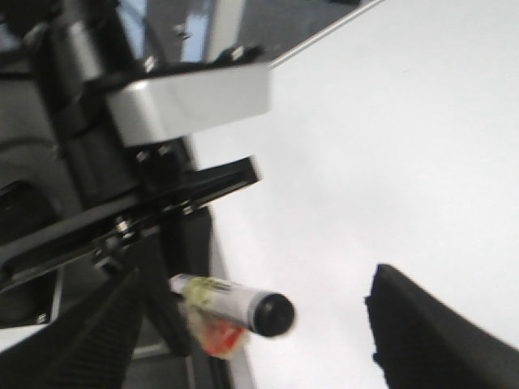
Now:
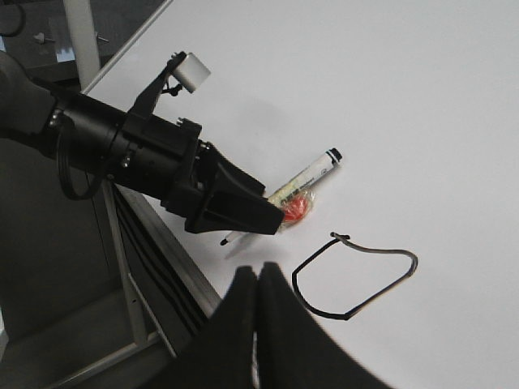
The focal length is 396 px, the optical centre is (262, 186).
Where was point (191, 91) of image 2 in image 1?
moved
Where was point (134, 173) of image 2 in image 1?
moved
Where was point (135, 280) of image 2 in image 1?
hidden
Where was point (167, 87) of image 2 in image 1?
moved
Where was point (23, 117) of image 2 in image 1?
moved
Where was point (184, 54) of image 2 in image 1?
moved
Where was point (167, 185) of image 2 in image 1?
moved
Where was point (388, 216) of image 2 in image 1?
out of view
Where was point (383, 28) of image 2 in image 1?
out of view
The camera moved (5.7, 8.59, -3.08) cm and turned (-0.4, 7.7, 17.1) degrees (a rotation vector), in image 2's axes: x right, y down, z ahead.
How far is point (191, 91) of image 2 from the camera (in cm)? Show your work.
Match in image 1: it moved, so can't triangulate
Estimated depth ≈ 30.2 cm
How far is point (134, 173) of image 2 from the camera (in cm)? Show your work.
Match in image 1: it moved, so can't triangulate
Estimated depth ≈ 28.8 cm
